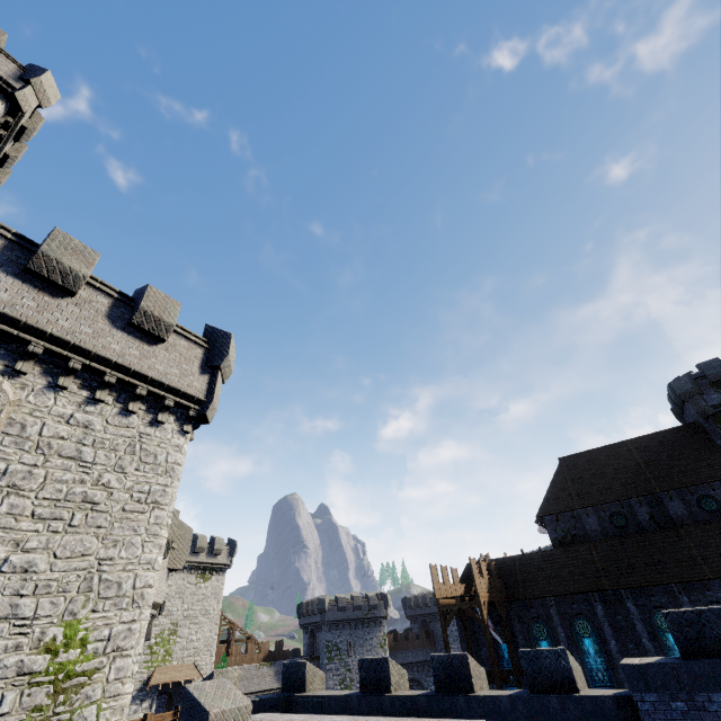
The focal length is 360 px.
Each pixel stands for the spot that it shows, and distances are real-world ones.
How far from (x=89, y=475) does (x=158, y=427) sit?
2517mm

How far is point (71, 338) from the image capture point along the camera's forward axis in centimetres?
1090

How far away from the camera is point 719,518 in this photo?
2566cm

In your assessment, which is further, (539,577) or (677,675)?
(539,577)

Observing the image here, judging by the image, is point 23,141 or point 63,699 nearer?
point 63,699

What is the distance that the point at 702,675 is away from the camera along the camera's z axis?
27.4 ft

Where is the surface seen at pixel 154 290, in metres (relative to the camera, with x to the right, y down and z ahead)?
(-7.69, -2.63, 13.48)

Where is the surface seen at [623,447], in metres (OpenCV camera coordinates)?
(24.60, 8.17, 33.72)

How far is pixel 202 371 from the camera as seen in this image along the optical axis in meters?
14.4

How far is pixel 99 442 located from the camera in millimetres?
10766

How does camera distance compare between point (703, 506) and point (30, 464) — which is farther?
point (703, 506)

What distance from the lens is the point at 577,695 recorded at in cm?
959

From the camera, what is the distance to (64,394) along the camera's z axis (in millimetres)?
10508

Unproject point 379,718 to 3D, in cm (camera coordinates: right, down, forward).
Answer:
(48, 916, 923)

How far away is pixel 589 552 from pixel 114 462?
3294cm

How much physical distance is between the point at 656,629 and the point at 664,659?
21.0 metres

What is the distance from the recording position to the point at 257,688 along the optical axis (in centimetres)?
4378

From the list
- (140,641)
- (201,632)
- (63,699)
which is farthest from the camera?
(201,632)

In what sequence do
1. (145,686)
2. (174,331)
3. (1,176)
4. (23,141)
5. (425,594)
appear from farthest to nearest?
(425,594) → (145,686) → (1,176) → (23,141) → (174,331)

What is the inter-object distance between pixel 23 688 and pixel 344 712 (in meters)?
9.87

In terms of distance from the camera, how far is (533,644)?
26.8 meters

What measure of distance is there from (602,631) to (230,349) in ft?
102

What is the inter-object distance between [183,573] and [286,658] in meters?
19.5
